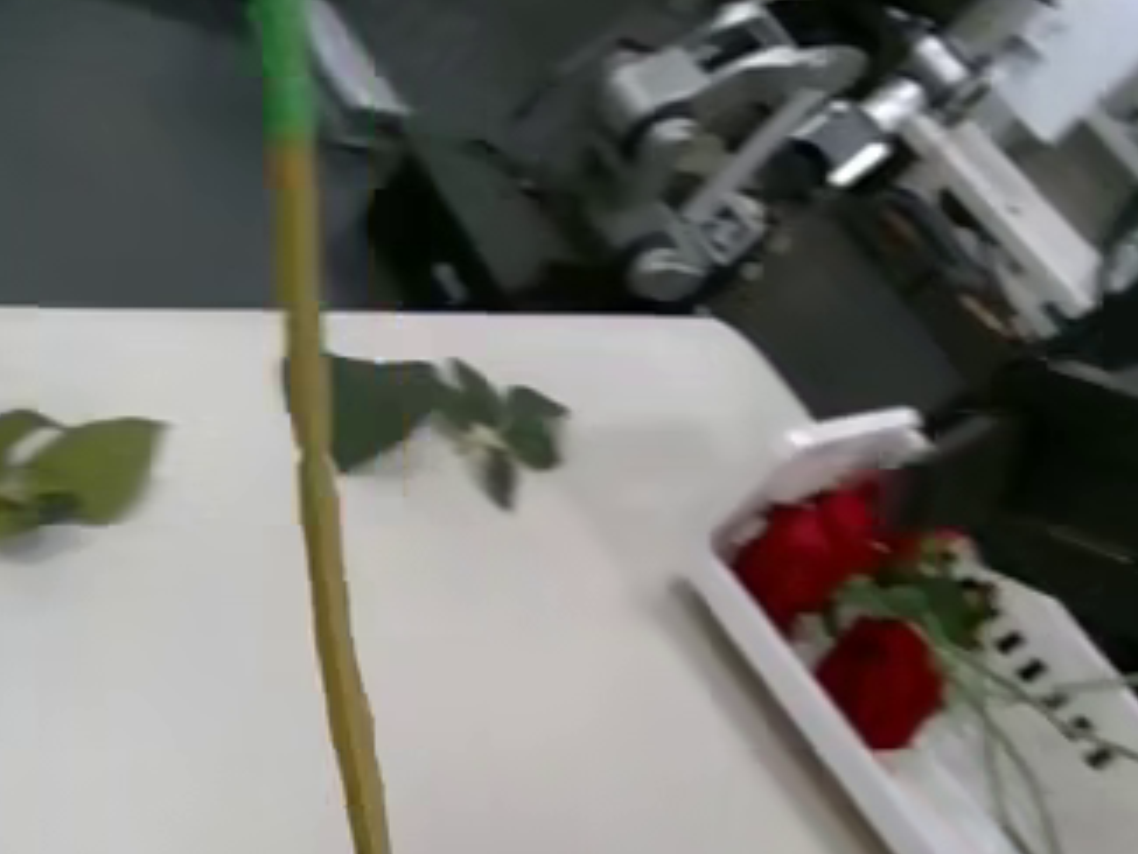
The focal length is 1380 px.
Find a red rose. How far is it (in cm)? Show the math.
Position in the image: (887, 684)
Edge pixels: (848, 631), (922, 724)
Apparent size = √((922 - 848)² + (724 - 631)²) = 119 px
Real size ≈ 7.2 cm
Distance = focal length · real size / apparent size = 1380 · 7.2 / 119 = 83.5 cm
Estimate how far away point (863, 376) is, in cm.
418.3
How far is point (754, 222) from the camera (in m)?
2.200
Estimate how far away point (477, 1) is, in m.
4.020
